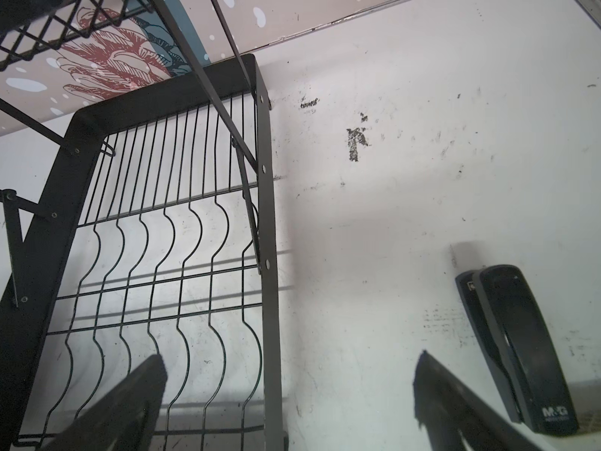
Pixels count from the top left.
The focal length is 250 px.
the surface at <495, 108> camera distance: 29.0cm
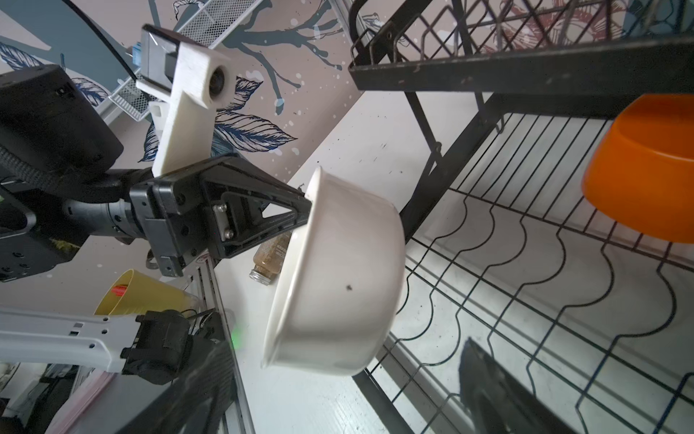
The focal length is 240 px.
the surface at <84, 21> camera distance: 45.6cm
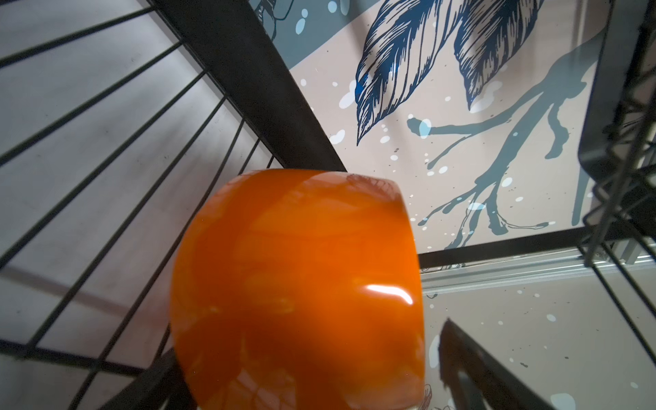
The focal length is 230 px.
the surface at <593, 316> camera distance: 43.0cm
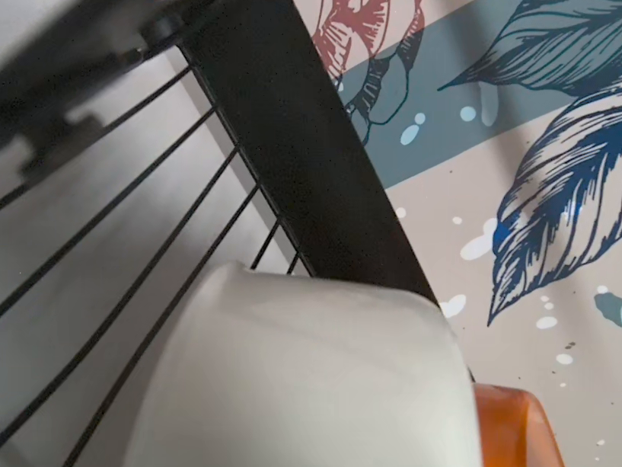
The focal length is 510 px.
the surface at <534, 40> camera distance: 32.6cm
